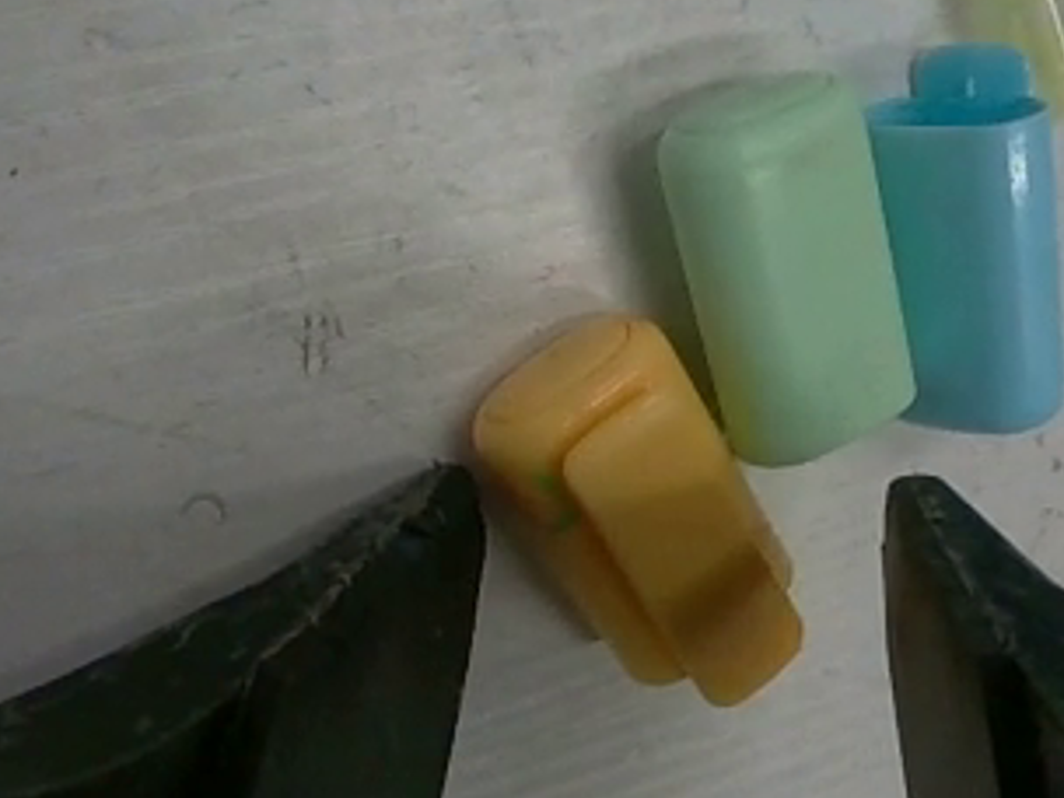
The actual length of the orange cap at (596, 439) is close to 46 mm.
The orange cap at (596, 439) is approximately 23 mm in width.
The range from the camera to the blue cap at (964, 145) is 152 mm.
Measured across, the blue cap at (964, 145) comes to 19 mm.
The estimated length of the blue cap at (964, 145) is 46 mm.
